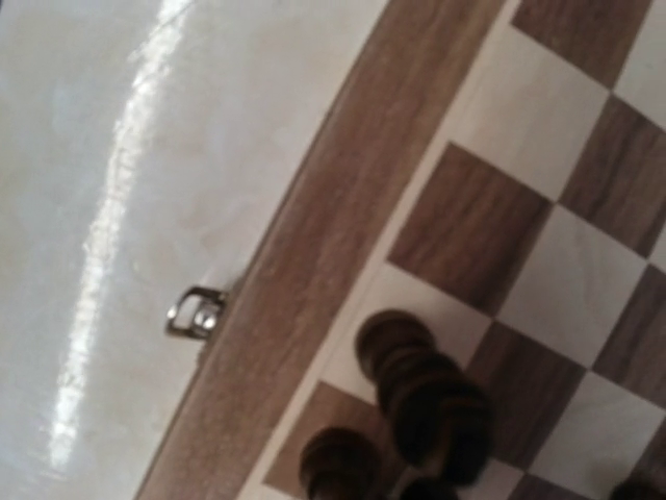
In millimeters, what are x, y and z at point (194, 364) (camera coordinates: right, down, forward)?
(-37, 31, 143)

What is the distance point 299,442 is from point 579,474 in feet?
0.244

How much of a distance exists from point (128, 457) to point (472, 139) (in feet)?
0.422

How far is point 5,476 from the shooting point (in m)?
0.144

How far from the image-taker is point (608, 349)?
0.123 m

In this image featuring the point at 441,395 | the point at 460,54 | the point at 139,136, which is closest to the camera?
the point at 441,395

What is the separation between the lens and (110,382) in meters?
0.142

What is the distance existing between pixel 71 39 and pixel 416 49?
0.092 m

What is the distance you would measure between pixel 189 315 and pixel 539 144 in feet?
0.310

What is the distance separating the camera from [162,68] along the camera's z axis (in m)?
0.133

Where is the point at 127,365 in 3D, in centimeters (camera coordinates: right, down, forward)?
(-5.6, 3.2, 14.2)

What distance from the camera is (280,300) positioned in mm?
117

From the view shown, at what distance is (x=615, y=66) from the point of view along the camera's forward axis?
115mm

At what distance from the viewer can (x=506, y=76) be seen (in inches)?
4.49

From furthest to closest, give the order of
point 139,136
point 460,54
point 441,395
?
point 139,136 → point 460,54 → point 441,395

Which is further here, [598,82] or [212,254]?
[212,254]

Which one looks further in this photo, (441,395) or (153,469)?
(153,469)

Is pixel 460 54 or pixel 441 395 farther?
pixel 460 54

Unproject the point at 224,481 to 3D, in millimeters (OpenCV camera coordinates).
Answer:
(-25, 56, 122)

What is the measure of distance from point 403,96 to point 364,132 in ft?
0.039

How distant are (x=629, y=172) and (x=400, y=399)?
8.5cm

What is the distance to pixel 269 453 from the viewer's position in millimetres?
121

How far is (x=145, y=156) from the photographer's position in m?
0.136
